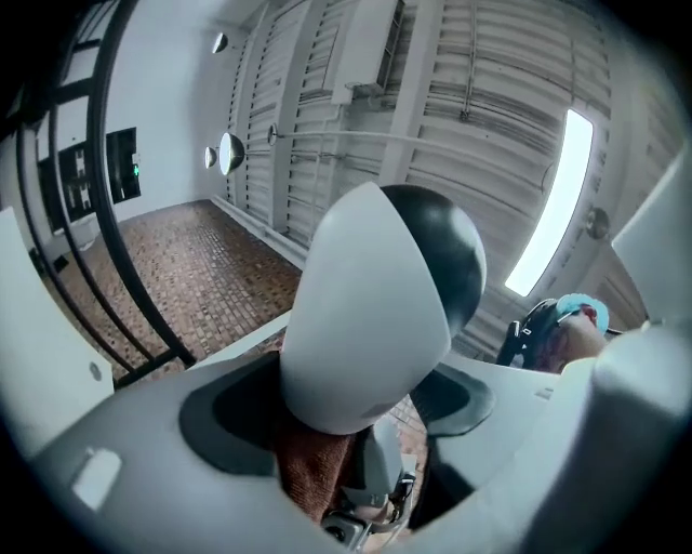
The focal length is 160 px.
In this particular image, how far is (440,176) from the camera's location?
125.0 centimetres

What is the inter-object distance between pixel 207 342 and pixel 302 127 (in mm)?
2881

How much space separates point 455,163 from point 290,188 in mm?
2390

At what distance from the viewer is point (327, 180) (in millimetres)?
1997

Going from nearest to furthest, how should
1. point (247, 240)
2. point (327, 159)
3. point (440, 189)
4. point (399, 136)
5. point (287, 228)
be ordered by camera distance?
point (399, 136)
point (440, 189)
point (327, 159)
point (247, 240)
point (287, 228)

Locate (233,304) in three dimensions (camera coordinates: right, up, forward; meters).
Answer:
(-1.063, -0.294, 1.359)

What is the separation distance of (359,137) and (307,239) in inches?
66.57

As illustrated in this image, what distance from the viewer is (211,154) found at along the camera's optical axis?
102.78 inches

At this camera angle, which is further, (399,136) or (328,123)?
(328,123)

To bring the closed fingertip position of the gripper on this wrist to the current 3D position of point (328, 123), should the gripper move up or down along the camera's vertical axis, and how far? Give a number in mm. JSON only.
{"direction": "up", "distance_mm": 1647}

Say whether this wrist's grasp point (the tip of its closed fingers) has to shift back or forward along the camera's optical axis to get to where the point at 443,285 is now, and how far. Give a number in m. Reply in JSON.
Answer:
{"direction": "back", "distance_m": 0.062}

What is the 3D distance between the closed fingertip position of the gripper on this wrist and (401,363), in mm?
66

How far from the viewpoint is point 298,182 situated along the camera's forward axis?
233.0 centimetres

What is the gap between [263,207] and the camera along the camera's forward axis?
10.601ft

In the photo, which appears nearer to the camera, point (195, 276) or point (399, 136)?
point (399, 136)

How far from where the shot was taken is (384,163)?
1.228 m

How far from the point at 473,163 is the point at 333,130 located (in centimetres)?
137.8

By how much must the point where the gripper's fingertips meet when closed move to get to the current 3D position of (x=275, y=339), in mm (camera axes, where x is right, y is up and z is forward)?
(-567, -471, 1086)

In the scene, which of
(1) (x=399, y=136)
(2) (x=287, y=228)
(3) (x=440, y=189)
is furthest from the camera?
(2) (x=287, y=228)

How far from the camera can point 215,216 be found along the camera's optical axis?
117.51 inches

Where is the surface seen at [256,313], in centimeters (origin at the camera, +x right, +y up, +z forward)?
(-79.9, -35.9, 135.2)

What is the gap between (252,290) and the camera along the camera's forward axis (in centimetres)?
155.9

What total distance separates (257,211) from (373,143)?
3099 millimetres

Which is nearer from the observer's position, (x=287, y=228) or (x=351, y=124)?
(x=351, y=124)

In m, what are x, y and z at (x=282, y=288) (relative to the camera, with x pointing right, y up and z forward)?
(-0.668, -0.158, 1.679)

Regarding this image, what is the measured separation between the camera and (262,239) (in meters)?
2.468

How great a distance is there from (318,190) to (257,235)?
1278 millimetres
